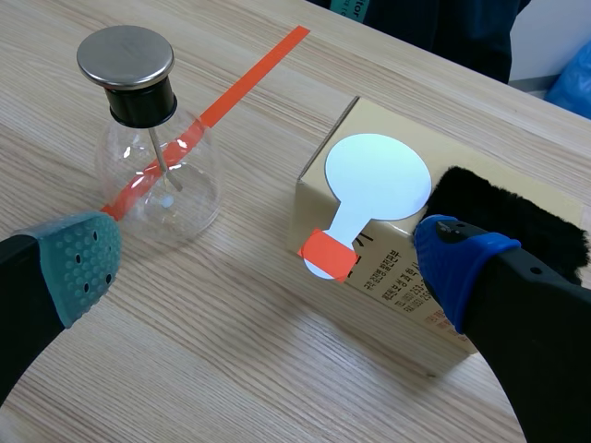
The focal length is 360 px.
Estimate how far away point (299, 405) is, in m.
0.265
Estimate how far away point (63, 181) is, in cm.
33.7
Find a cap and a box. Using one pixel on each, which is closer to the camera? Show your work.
Cap: pixel (127, 60), depth ≈ 19.9 cm
Box: pixel (384, 274), depth ≈ 26.1 cm
Comparison: 19.9 < 26.1
Answer: cap
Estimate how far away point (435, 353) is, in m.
0.294
